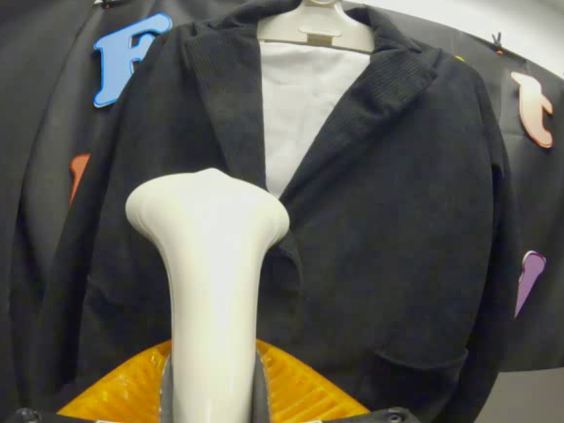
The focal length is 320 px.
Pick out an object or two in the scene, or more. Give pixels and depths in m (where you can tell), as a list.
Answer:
- pale hanger (317, 26)
- cream garment steamer (211, 290): 0.120 m
- dark corduroy jacket (386, 232): 0.238 m

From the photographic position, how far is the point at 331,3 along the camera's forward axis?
0.301 meters

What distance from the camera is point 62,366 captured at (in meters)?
0.250

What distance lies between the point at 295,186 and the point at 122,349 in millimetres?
222

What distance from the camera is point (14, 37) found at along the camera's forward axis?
0.455m

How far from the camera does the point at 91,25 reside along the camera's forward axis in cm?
72.3

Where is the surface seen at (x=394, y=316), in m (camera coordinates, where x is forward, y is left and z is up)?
(0.221, -0.091, -0.090)

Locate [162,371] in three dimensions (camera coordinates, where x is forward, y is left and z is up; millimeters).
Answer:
(101, 43, -71)

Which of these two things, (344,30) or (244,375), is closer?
(244,375)

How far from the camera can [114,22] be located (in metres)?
0.751

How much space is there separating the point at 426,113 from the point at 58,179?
0.825m

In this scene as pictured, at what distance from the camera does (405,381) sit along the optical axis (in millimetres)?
204

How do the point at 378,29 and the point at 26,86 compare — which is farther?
the point at 26,86

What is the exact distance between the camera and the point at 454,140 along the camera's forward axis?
0.835 feet

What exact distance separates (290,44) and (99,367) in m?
0.414

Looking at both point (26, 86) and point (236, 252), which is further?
point (26, 86)

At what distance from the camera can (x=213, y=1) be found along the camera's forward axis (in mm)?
770

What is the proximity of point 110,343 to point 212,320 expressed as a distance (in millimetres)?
194
